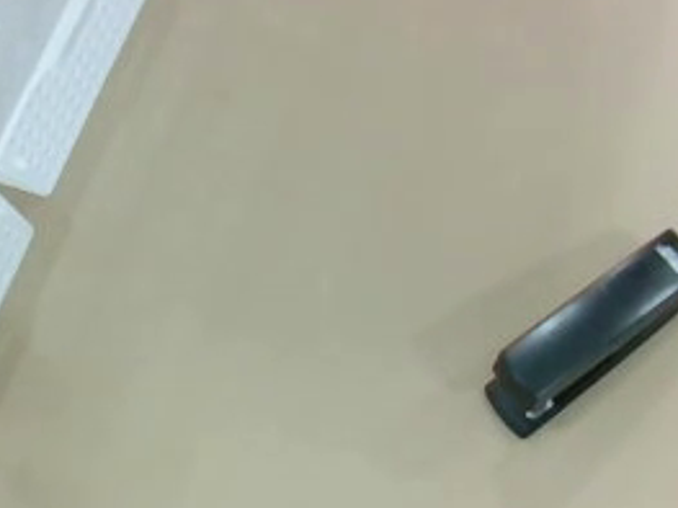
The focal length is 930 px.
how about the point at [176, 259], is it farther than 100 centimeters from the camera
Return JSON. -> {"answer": false}
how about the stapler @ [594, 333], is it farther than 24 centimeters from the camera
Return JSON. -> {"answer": true}
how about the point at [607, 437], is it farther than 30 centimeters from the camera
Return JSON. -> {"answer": true}
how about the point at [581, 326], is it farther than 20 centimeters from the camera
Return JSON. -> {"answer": true}
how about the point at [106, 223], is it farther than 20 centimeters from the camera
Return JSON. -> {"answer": true}
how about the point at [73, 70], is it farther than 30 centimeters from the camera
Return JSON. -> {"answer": true}
